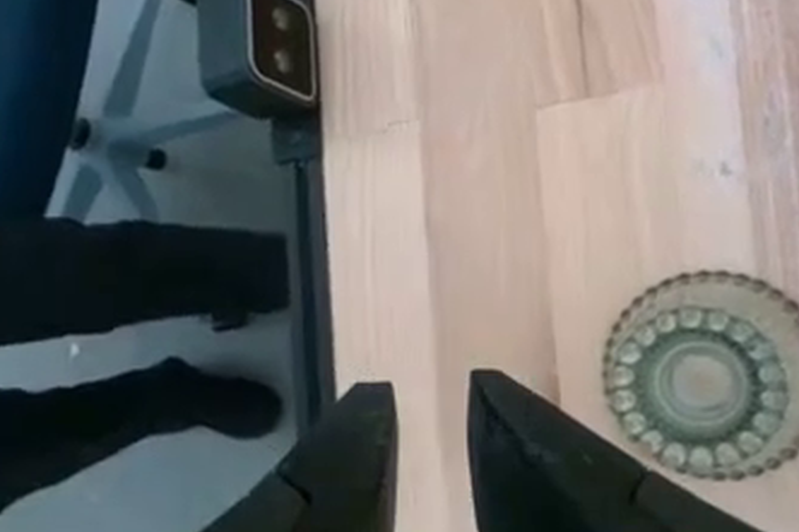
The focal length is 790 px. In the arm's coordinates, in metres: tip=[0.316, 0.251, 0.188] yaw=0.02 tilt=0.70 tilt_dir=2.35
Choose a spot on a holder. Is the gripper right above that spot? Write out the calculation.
Holder: pixel (713, 374)
Going straight down, the gripper lands at: (600, 389)
Offset right in the image: about 0.026 m
Offset up in the image: about 0.003 m
Image right, in the arm's axes = (cos(yaw), sin(yaw)) = (cos(0.02), sin(0.02)) = (1.000, 0.020)
Image up, in the arm's axes = (-sin(yaw), cos(yaw)) = (-0.020, 1.000)
Move = offset right * image right + offset up * image up = 0.026 * (1.000, 0.020) + 0.003 * (-0.020, 1.000) = (0.026, 0.004) m
Target = tip + move = (0.316, 0.251) + (0.026, 0.004) = (0.342, 0.255) m
Length of the move = sqrt(0.026^2 + 0.004^2) = 0.026 m
Lined up (within 0.02 m)? 0.026 >= 0.02, so no
